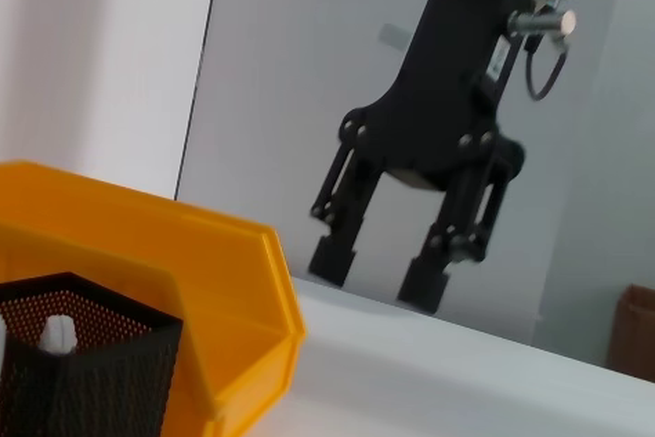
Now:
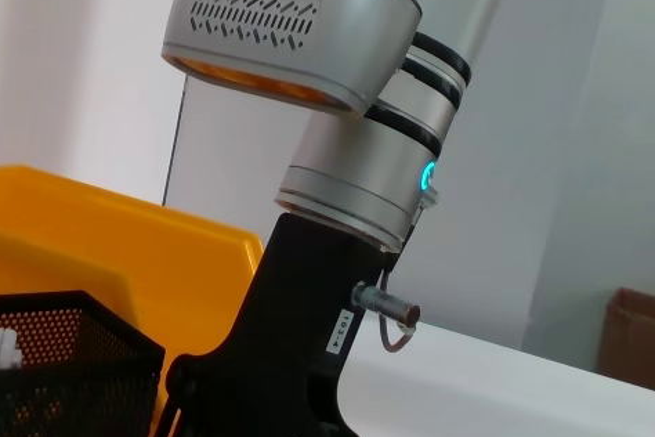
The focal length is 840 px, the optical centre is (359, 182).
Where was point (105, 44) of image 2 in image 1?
[116, 44]
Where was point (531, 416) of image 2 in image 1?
[539, 411]
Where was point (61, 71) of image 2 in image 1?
[72, 71]
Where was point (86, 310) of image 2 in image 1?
[100, 304]
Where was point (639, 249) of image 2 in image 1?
[648, 246]
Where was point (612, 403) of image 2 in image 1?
[621, 397]
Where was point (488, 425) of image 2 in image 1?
[497, 419]
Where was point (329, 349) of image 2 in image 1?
moved
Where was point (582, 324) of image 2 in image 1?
[592, 321]
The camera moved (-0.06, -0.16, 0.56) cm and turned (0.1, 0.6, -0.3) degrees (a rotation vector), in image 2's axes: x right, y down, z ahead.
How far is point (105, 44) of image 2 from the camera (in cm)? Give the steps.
Same point in image 1: (116, 44)
Lens distortion: small
Without the rotation = (116, 44) rotated by (-0.1, -0.6, 0.3) degrees = (107, 44)
Parallax in x = 107 − 105 = 2 px, too small to triangulate
Depth by eye ≈ 73.2 cm
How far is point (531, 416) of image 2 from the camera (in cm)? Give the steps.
Same point in image 1: (539, 411)
Lens distortion: small
Without the rotation = (539, 411) rotated by (-0.1, -0.6, 0.3) degrees = (529, 413)
Parallax in y = 413 − 416 = -3 px, too small to triangulate
Depth by eye ≈ 65.3 cm
